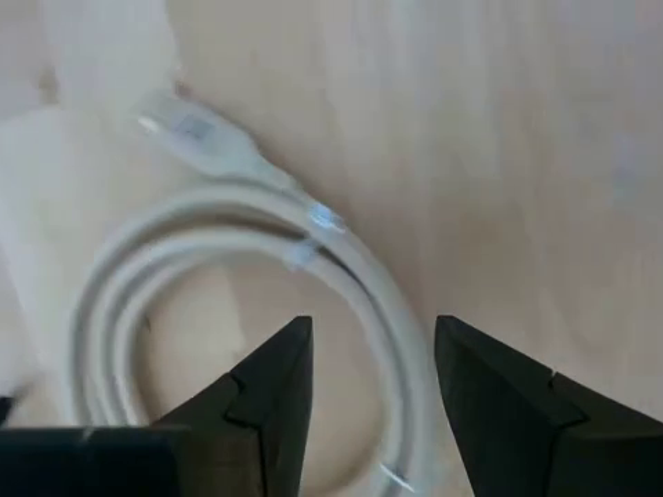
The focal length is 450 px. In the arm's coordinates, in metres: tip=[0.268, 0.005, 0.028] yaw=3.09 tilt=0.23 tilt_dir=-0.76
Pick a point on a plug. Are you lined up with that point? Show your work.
Plug: pixel (183, 127)
Spot straight below the gripper: (379, 296)
Gap right in the image ≈ -0.065 m
Gap up in the image ≈ 0.053 m
Image right, in the arm's axes = (cos(yaw), sin(yaw)) = (cos(3.09), sin(3.09)) = (-0.999, 0.052)
Image up, in the arm's axes = (-sin(yaw), cos(yaw)) = (-0.052, -0.999)
Move = gap right × image right + gap up × image up = -0.065 × (-0.999, 0.052) + 0.053 × (-0.052, -0.999) = (0.062, -0.056) m
New position = tip + move = (0.268, 0.005) + (0.062, -0.056) = (0.330, -0.051) m
Length of the move = √(0.062² + (-0.056)²) = 0.084 m
Lined up (within 0.02 m)? 0.084 ≥ 0.02, so no
